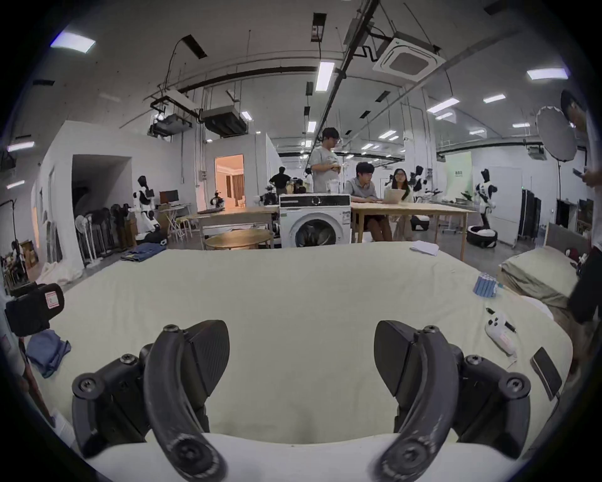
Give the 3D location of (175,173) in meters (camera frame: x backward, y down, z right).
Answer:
(-4.837, -2.324, -4.279)

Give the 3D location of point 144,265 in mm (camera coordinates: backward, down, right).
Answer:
(-697, 131, -829)

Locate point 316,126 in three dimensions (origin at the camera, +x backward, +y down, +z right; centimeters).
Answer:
(-685.7, -507.3, 67.6)

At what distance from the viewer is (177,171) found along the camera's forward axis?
4914mm

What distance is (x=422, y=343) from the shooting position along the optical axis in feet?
0.22

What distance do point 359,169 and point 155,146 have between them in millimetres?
5828

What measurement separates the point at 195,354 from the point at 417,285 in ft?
2.10

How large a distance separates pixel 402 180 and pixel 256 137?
212.97 inches

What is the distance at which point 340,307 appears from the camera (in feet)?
1.47

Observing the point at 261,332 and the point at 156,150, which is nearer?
the point at 261,332

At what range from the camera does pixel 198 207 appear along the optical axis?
211.69 inches

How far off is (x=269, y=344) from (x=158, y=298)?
43.5 centimetres

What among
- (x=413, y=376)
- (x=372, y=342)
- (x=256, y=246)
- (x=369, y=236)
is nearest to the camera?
(x=413, y=376)

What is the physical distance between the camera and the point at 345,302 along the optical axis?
1.559 ft

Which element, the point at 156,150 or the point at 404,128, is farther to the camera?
the point at 404,128

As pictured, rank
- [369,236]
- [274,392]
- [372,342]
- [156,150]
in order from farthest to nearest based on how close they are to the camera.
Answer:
1. [156,150]
2. [369,236]
3. [372,342]
4. [274,392]

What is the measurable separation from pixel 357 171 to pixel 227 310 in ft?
7.10

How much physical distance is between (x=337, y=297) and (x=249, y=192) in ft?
20.34

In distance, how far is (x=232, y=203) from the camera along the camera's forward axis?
253.40 inches

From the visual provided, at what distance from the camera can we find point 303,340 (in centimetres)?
34.3

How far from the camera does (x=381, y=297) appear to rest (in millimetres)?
479

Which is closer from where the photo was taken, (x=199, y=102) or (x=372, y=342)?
(x=372, y=342)

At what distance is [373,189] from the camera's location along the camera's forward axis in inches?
85.74
